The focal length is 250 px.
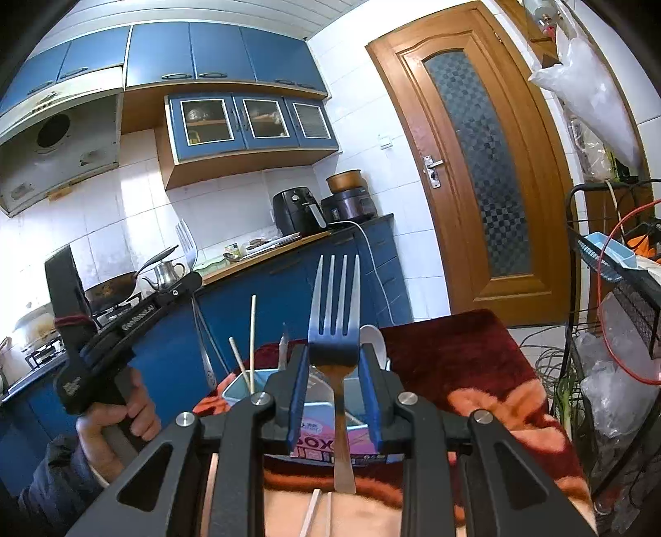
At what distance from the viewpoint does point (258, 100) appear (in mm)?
1102

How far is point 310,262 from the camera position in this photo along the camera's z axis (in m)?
1.088

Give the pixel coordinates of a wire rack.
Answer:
(612,314)

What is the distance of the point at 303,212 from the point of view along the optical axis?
1.288 m

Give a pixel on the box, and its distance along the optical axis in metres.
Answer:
[314,444], 0.231 metres

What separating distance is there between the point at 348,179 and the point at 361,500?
1.501m

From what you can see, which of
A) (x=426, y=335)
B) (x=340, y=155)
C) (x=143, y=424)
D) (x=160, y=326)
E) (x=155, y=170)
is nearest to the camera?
(x=143, y=424)

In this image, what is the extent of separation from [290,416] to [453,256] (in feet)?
4.636

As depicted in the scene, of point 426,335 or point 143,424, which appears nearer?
point 143,424

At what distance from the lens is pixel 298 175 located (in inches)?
66.25

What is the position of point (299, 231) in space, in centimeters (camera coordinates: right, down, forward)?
(-16.4, -28.3, 127.2)

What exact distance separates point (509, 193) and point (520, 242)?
0.846 ft

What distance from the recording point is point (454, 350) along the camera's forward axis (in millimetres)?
371

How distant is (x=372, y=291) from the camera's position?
1389 millimetres

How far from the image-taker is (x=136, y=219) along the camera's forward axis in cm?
95.9

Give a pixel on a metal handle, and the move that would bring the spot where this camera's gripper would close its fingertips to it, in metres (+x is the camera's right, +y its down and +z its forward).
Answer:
(283, 347), offset (-0.055, 0.032, 0.146)

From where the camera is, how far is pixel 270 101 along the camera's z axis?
1.162 m

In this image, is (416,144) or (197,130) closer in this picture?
(197,130)

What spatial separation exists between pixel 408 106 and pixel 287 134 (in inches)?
27.44

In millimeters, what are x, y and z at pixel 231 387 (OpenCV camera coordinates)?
(-124, 125, 280)

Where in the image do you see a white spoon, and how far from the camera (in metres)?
[374, 335], 0.239 metres
